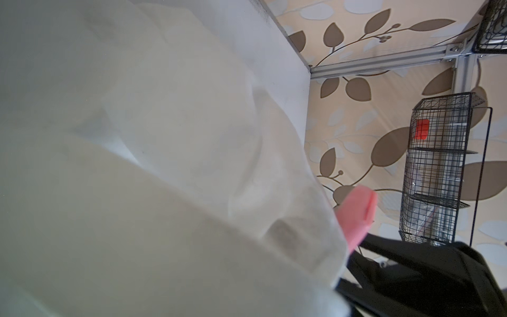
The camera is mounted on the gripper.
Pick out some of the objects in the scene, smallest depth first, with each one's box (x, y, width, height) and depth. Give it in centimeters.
red plastic object: [414, 119, 15, 21], 43.1 cm
aluminum profile frame: [310, 37, 173, 56], 46.5 cm
black wire basket: [400, 92, 85, 153], 48.7 cm

